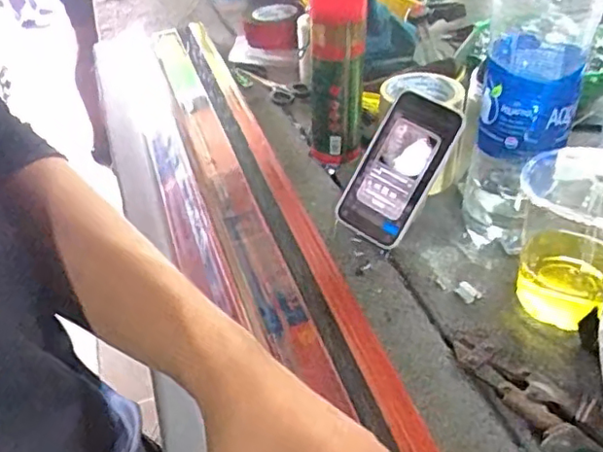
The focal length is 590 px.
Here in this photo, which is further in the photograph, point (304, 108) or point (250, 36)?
point (250, 36)

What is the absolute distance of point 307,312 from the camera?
54.6 centimetres

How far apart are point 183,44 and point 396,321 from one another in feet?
2.315

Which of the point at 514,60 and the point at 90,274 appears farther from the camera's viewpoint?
the point at 514,60

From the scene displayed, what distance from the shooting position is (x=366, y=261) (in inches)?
24.39

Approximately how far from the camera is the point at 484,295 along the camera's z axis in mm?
584

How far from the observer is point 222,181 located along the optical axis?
72.2 centimetres

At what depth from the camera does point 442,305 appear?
22.62 inches

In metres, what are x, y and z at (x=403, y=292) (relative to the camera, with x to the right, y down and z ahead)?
(0.100, 0.065, 0.593)

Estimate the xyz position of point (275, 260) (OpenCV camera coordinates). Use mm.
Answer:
(-27, 35, 608)

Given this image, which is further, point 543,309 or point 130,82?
point 130,82

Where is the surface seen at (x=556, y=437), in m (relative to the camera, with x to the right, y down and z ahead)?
(0.189, 0.157, 0.451)

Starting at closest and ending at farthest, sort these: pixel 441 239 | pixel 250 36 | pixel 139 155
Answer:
pixel 441 239
pixel 139 155
pixel 250 36

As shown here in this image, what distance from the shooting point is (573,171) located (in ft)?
1.726

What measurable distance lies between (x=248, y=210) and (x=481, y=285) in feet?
0.853

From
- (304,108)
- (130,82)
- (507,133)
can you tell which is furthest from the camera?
(130,82)

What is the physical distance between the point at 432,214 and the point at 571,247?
152 millimetres

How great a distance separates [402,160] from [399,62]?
10.77 inches

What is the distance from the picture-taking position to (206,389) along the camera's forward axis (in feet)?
1.020

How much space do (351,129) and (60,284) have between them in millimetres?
443

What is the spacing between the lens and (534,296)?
563mm

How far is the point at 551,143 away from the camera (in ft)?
1.766

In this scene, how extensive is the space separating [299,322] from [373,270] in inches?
4.32
